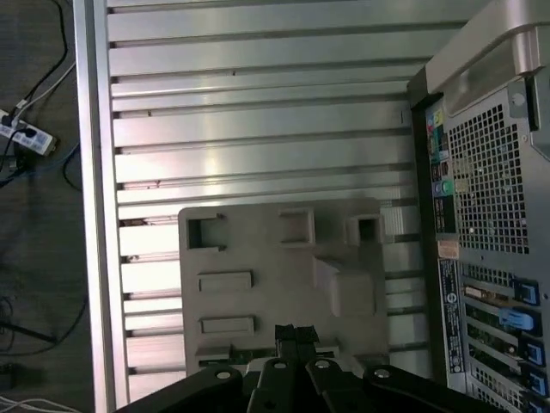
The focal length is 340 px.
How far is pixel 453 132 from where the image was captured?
31.2cm

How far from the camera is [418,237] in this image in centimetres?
37.3

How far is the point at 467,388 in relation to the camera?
34.7 centimetres

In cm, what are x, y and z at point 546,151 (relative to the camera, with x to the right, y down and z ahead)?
(17.6, -3.8, 21.6)

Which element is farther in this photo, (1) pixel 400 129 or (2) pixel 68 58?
(2) pixel 68 58

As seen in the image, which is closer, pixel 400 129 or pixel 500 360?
pixel 500 360

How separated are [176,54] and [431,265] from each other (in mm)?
359

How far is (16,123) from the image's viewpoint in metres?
1.151

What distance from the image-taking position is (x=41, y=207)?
3.886 ft

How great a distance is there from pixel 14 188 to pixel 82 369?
678mm

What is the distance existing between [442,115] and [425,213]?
0.100 meters

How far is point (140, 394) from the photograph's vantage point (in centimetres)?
35.8

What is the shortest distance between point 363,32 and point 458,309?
321 mm

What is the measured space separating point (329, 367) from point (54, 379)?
141.3 cm

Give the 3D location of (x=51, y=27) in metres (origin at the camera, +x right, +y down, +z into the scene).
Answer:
(-0.811, -0.672, 1.232)

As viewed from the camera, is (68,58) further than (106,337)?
Yes

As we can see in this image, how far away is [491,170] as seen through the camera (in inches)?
10.35

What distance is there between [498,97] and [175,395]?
0.282m

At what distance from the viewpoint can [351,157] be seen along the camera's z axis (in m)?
0.375

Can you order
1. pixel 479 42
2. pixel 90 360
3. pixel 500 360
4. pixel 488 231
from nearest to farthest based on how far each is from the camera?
pixel 479 42 < pixel 488 231 < pixel 500 360 < pixel 90 360

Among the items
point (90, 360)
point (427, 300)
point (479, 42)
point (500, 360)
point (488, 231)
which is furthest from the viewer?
point (90, 360)

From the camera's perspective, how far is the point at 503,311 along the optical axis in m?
0.248

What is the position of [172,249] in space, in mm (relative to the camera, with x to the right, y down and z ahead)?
(-109, 41, 368)
